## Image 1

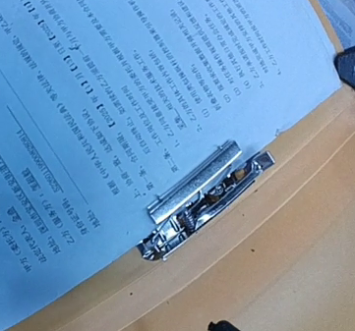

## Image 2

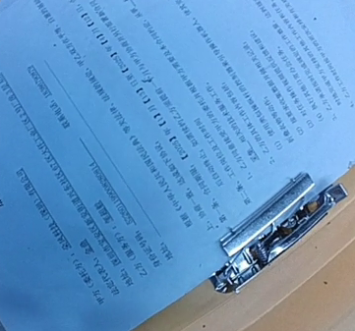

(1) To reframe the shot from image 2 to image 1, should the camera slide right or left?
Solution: Right
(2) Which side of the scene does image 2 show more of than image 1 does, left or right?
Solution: Left
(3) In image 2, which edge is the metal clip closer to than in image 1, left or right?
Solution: Right
